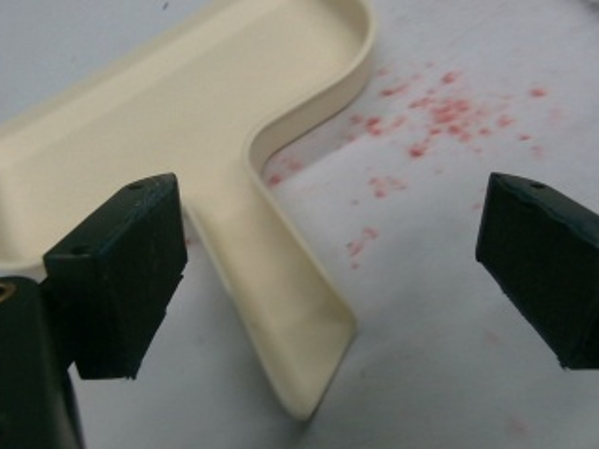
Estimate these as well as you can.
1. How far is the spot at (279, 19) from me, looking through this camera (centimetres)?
Roughly 19.0 centimetres from the viewpoint.
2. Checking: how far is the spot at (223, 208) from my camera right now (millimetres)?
Maybe 153 millimetres.
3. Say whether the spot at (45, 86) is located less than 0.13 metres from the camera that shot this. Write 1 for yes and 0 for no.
0
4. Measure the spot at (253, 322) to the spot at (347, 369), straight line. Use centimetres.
Close to 3.3 centimetres.
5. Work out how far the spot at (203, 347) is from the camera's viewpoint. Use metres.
About 0.133 metres from the camera.
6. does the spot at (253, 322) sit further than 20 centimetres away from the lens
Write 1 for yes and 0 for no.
0
